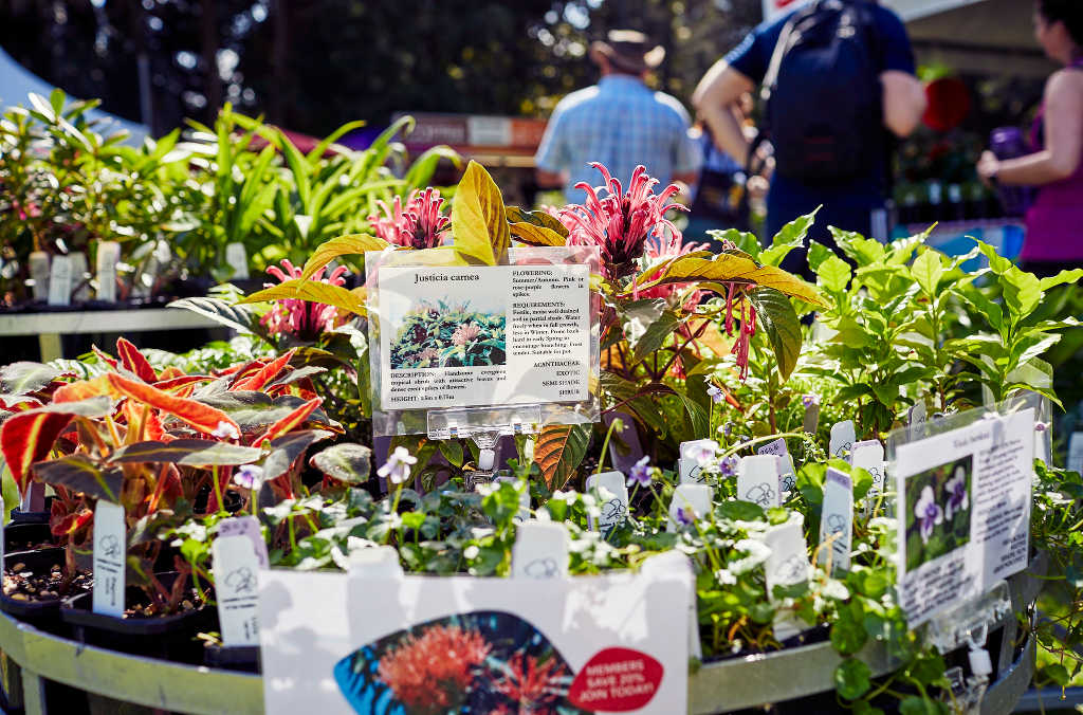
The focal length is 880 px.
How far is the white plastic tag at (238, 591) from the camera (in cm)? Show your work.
Edges: (236, 535), (236, 647)
True span ≈ 9.7 cm
Span in pixels = 647 − 535 = 112 px
Distance = focal length × true span / span in pixels = 880 × 9.7 / 112 = 76.2 cm
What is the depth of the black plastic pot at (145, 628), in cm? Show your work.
Edges: (62, 607), (217, 629)
True span ≈ 14.4 cm
Span in pixels = √((217 − 62)² + (629 − 607)²) = 157 px
Distance = focal length × true span / span in pixels = 880 × 14.4 / 157 = 80.7 cm
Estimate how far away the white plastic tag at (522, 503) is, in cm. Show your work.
Edges: (512, 477), (527, 520)
True span ≈ 4.7 cm
Span in pixels = √((527 − 512)² + (520 − 477)²) = 46 px
Distance = focal length × true span / span in pixels = 880 × 4.7 / 46 = 89.9 cm
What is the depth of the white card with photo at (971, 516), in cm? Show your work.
Edges: (1033, 410), (911, 626)
True span ≈ 23.0 cm
Span in pixels = √((1033 − 911)² + (626 − 410)²) = 248 px
Distance = focal length × true span / span in pixels = 880 × 23.0 / 248 = 81.6 cm
